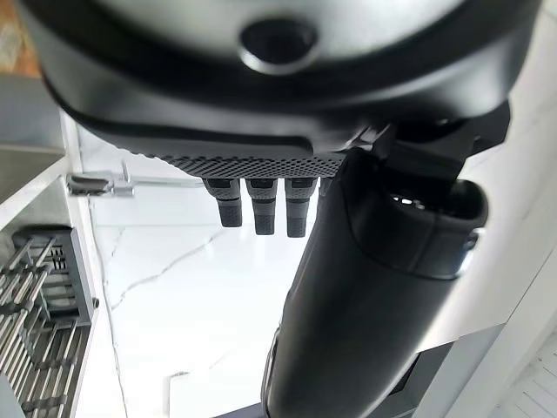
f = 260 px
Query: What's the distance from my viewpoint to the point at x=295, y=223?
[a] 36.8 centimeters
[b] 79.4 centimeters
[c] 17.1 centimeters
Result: [c] 17.1 centimeters
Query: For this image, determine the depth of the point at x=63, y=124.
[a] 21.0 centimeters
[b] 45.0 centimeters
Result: [b] 45.0 centimeters
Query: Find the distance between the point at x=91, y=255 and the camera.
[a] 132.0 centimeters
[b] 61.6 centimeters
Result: [b] 61.6 centimeters
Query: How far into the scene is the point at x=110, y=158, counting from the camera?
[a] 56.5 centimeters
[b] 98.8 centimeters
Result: [a] 56.5 centimeters
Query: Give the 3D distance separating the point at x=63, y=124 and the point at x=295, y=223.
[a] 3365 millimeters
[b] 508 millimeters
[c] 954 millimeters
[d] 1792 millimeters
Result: [b] 508 millimeters
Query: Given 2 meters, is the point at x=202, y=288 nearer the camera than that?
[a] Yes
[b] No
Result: [a] Yes
